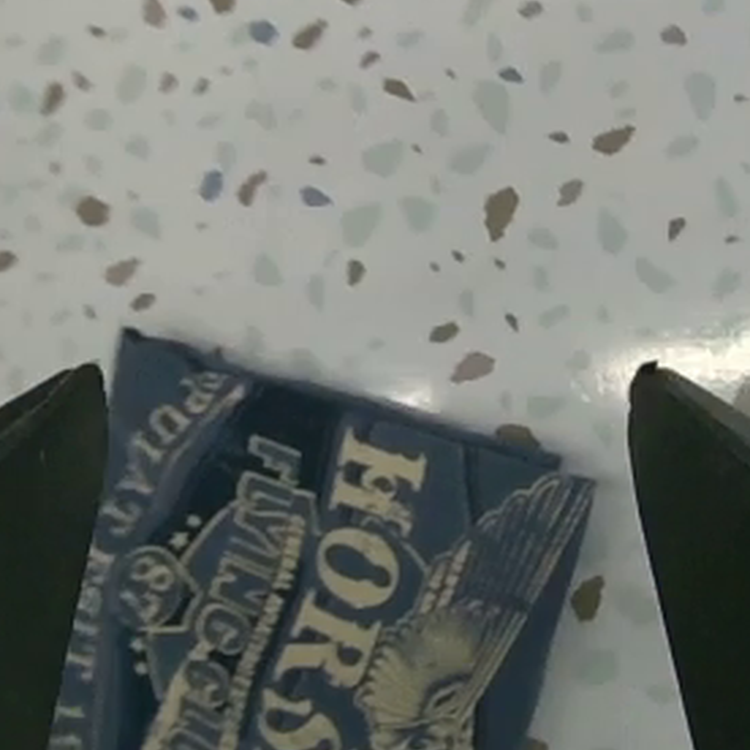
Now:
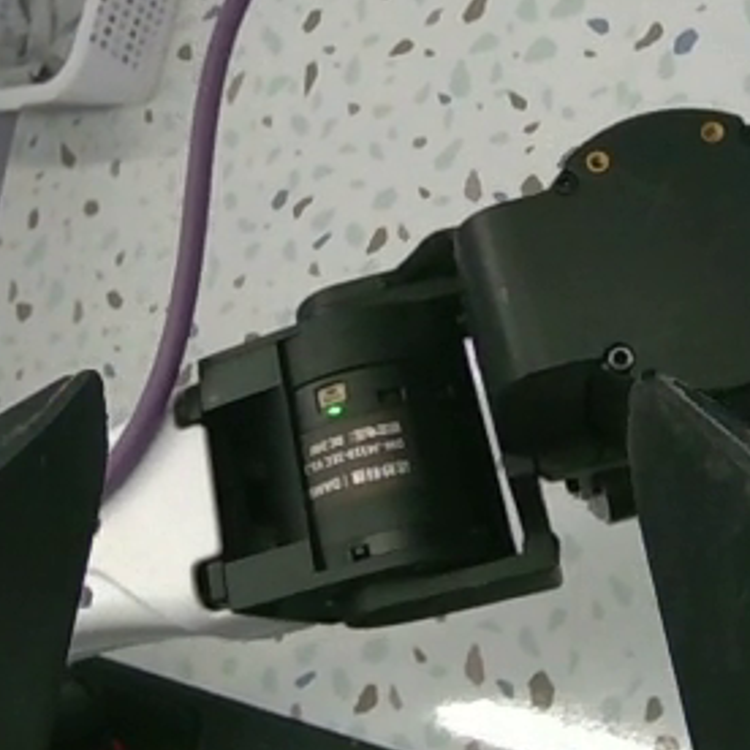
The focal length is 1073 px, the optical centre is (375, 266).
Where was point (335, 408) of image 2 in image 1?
out of view
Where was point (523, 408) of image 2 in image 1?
moved
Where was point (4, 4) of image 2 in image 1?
out of view
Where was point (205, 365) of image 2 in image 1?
out of view
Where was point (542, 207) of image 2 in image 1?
moved
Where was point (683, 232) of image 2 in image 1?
moved
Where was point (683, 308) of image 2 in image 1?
moved
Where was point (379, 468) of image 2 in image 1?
out of view
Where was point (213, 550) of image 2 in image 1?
out of view
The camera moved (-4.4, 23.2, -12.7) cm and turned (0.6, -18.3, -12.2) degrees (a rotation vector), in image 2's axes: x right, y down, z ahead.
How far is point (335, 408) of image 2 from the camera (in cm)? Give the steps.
In image 1: out of view, so can't triangulate
Depth ≈ 25.7 cm
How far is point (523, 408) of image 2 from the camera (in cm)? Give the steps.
In image 1: it moved, so can't triangulate
Depth ≈ 19.8 cm
